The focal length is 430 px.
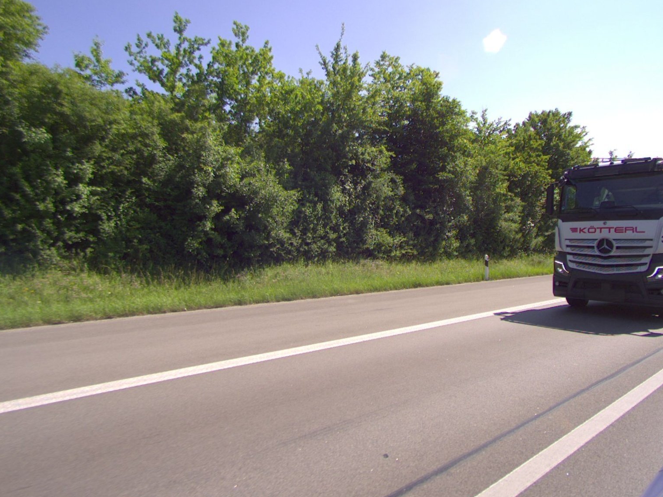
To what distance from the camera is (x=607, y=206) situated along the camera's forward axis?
1002cm

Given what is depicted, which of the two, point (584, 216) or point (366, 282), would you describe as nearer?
point (584, 216)

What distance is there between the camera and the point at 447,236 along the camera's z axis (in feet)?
72.8

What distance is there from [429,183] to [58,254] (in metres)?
16.2

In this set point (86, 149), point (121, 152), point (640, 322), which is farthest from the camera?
point (121, 152)

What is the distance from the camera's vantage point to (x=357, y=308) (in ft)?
31.9

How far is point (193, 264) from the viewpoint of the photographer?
13.6 m

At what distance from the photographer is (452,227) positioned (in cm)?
2272

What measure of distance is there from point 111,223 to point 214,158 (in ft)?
11.8

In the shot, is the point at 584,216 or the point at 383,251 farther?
the point at 383,251

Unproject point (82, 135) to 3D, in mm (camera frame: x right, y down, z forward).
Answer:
(-7095, -3100, 12401)

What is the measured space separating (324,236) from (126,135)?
7.92 m

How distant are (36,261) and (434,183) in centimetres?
2123

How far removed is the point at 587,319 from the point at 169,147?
1339 cm

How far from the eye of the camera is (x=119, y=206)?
496 inches

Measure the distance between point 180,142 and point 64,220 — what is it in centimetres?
423

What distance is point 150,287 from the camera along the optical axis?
11.6 m

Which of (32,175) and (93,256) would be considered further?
(93,256)

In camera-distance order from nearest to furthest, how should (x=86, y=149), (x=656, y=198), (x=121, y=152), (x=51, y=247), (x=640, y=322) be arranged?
1. (x=640, y=322)
2. (x=656, y=198)
3. (x=51, y=247)
4. (x=86, y=149)
5. (x=121, y=152)

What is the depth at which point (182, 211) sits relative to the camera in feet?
44.3

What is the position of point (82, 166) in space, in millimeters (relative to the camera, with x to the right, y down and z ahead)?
(-6536, -2088, 11493)

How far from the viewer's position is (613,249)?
28.9 feet

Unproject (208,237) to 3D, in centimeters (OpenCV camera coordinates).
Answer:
(-383, -34, 1355)
